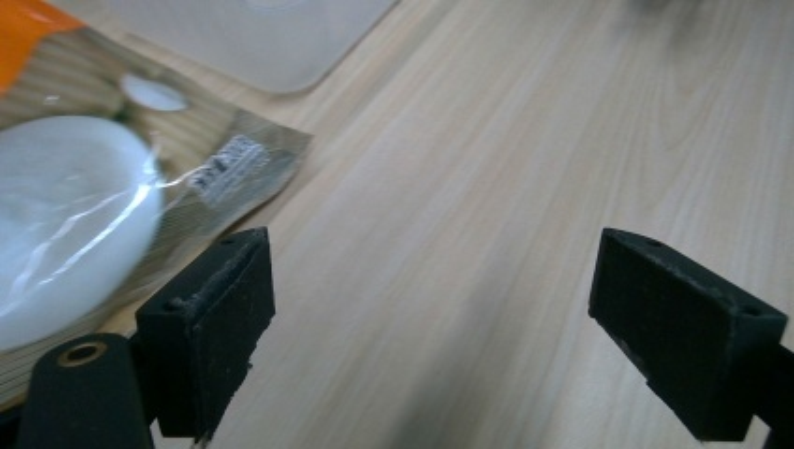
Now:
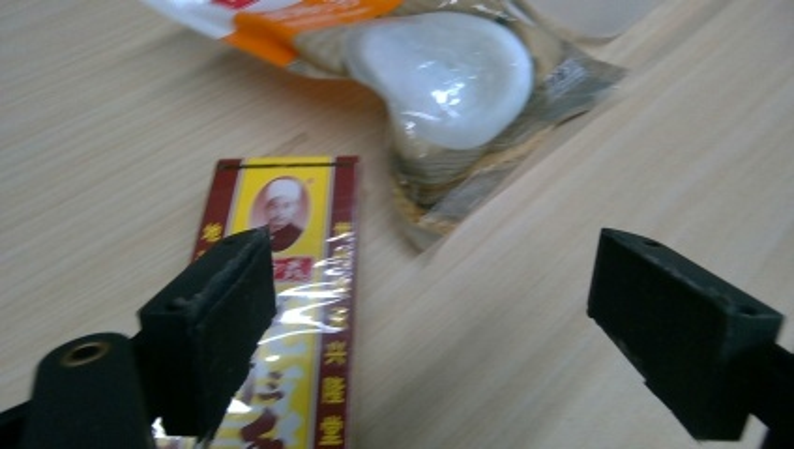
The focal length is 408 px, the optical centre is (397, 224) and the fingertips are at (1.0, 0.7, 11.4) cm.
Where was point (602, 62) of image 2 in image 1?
[288, 128]
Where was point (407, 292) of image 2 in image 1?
out of view
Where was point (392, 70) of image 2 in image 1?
out of view
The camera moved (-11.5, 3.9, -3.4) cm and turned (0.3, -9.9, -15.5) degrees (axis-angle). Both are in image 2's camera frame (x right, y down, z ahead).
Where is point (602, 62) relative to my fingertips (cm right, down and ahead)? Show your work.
Match in image 1: (288, 128)
Lens distortion: small
Without the rotation = (288, 128) rotated by (-0.3, 9.9, 15.5) degrees = (388, 117)
Parallax in x = 388 - 602 = -214 px
Pixels from centre = 388 - 397 = -9 px
Depth = (focal length * move right - pixels from centre * move ahead) / parallax = (408 * (-11.5) - (-9) * (-3.4)) / (-214) = (-4692 - 30.6) / (-214) = -4722.6 / (-214) = 22.1 cm
Right of the camera ≈ 11.2 cm
Down from the camera ≈ -8.9 cm
From the fingertips = (right, down, depth) - fingertips = (11.2, -8.9, 22.1) - (1.0, 0.7, 11.4) = (10.2, -9.6, 10.7) cm
Between the fingers? no
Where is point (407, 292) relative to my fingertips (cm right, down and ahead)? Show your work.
Match in image 1: out of view, so can't triangulate
Depth by eye ≈ 16.3 cm
Right of the camera = (x - centre x) * depth / focal length = (407 - 397) * 16.3 / 408 = 0.4 cm
Down from the camera = (y - centre y) * depth / focal length = (292 - 224) * 16.3 / 408 = 2.7 cm
From the fingertips = (right, down, depth) - fingertips = (0.4, 2.7, 16.3) - (1.0, 0.7, 11.4) = (-0.6, 2.0, 4.9) cm
Between the fingers? no
